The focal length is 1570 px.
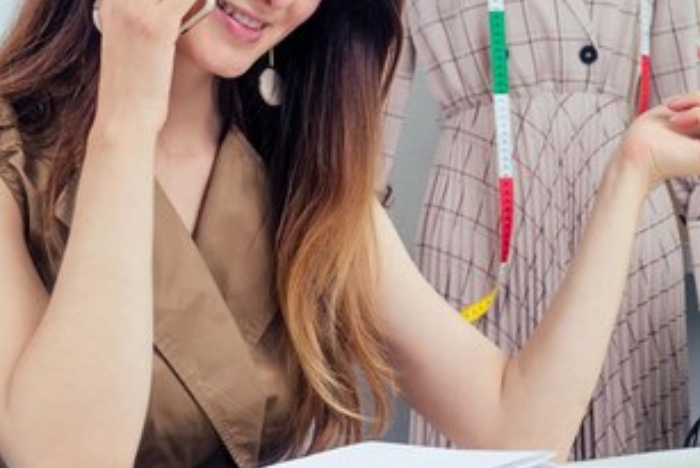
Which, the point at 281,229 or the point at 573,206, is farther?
the point at 573,206

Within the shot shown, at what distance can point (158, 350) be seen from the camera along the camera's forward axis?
1.44 m

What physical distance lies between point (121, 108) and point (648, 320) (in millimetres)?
1466

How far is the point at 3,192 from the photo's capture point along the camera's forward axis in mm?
1417

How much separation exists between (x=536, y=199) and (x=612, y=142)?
0.16 metres

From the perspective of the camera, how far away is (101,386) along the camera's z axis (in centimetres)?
129

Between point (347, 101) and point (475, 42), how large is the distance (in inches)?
38.1

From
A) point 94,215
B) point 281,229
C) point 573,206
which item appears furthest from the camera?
point 573,206

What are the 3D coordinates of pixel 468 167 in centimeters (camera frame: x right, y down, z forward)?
(20, -11, 261)

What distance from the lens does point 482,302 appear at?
2.34m

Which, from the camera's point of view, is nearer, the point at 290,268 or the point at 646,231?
the point at 290,268

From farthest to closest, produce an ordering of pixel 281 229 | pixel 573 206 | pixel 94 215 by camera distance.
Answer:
pixel 573 206 → pixel 281 229 → pixel 94 215

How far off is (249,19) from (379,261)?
0.31 meters

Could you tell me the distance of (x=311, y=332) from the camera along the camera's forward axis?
1.54 metres

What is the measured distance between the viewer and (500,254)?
2559 millimetres

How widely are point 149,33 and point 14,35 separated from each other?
0.28 meters

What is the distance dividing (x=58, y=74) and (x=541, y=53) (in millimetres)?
1206

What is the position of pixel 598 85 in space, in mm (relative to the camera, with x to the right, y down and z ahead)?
(415, -248, 2592)

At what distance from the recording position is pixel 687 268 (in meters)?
2.86

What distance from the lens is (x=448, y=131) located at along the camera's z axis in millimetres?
2666

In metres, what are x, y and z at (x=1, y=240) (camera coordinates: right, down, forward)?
(-0.30, 0.01, 1.38)

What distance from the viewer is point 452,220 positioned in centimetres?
260

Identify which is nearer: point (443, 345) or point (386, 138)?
point (443, 345)
